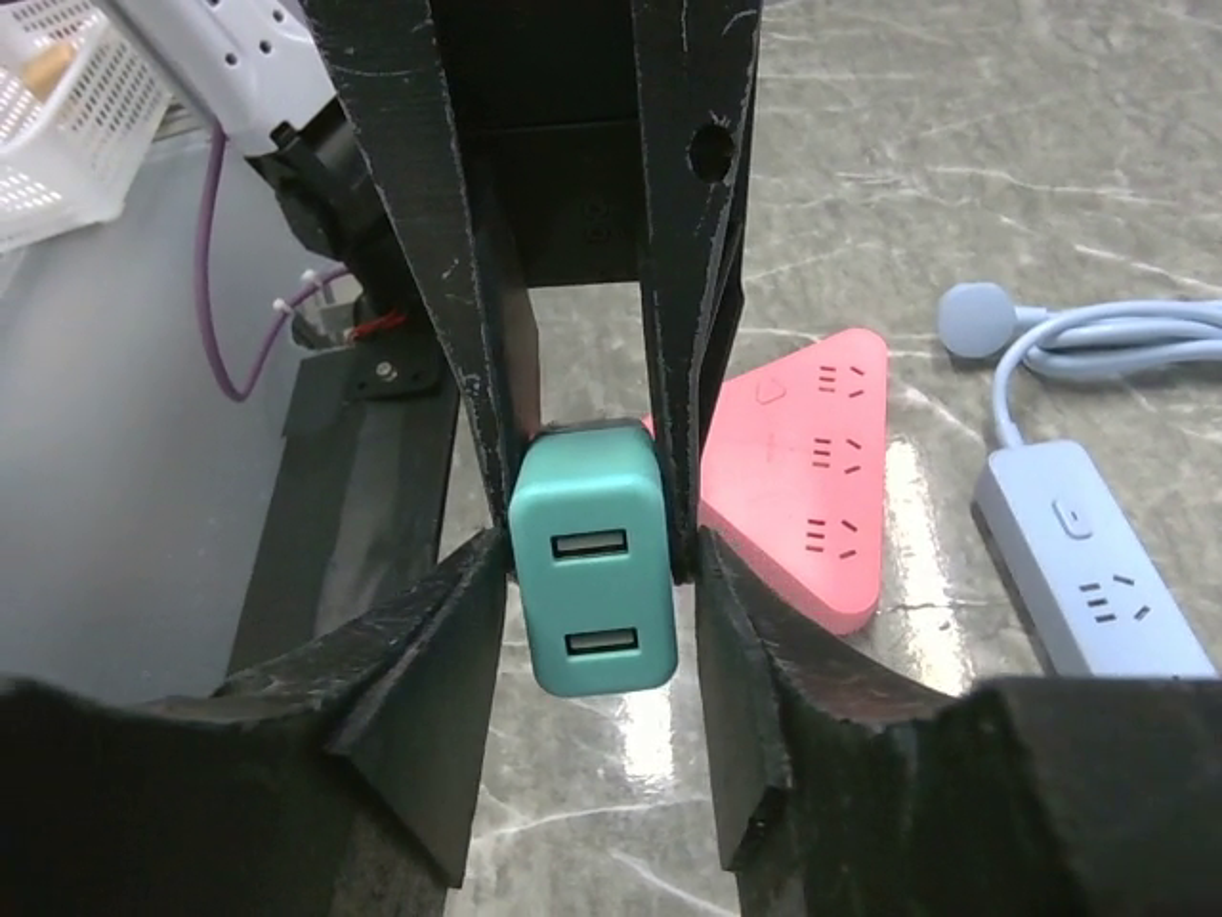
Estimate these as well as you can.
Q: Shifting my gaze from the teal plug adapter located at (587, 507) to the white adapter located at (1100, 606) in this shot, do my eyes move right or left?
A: Right.
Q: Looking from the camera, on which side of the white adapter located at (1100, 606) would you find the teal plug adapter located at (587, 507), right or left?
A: Left.
